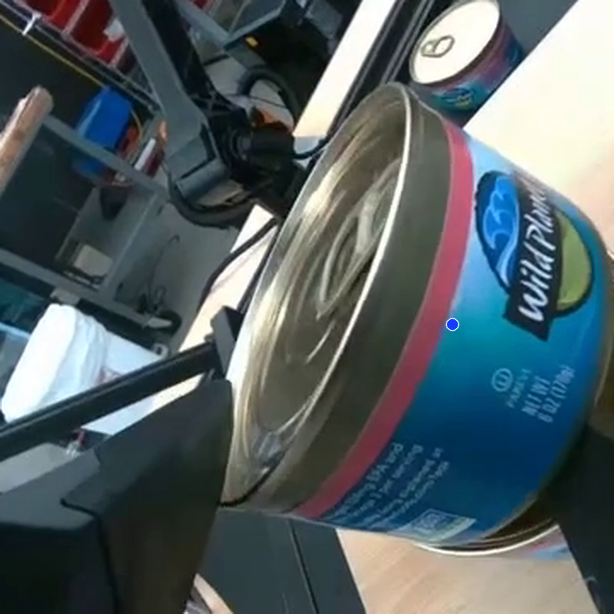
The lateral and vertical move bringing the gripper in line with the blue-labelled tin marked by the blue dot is 0 inches to the right and 1 inch up.
